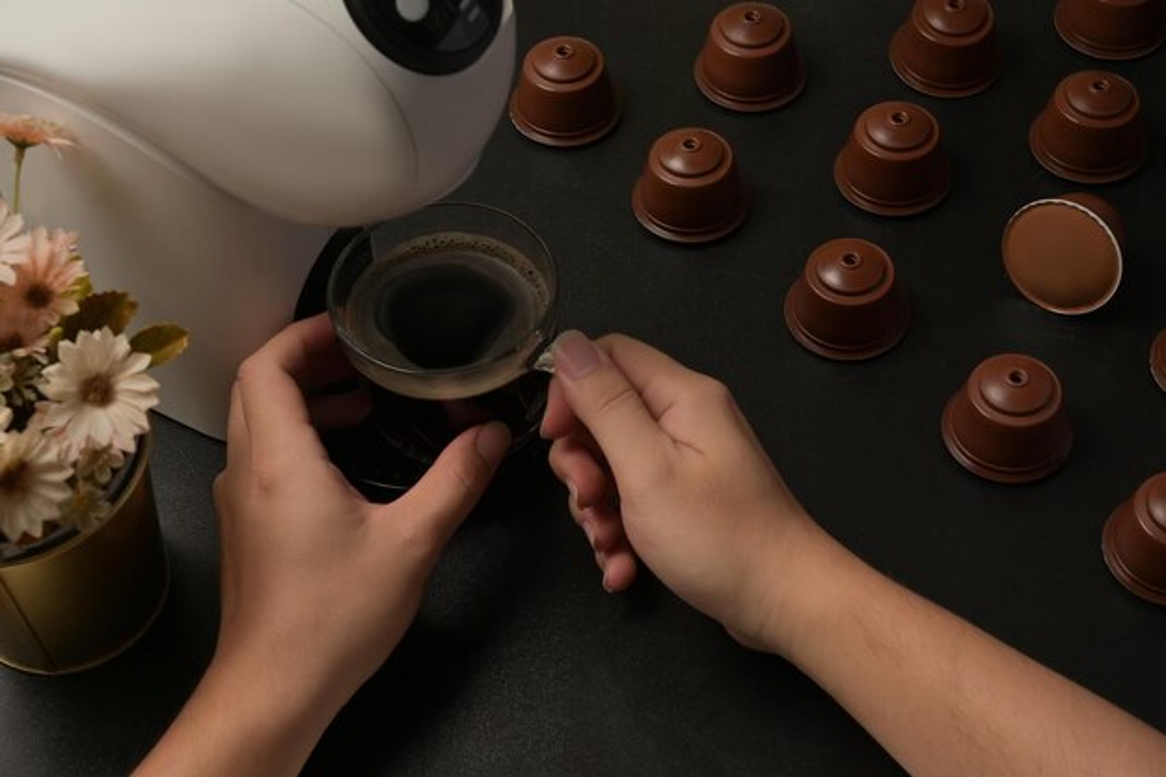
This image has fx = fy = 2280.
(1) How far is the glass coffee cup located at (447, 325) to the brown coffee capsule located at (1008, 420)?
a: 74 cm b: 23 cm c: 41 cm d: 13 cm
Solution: b: 23 cm
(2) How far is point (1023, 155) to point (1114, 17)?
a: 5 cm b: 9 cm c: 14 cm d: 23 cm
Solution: b: 9 cm
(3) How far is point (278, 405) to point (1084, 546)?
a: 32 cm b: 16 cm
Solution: a: 32 cm
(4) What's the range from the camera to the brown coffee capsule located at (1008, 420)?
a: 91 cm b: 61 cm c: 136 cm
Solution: a: 91 cm
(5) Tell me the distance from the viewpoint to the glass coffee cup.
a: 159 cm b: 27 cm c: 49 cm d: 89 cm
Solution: d: 89 cm
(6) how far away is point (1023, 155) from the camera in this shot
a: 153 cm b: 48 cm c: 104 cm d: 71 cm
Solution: c: 104 cm
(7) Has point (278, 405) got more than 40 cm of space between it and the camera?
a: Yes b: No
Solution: a: Yes
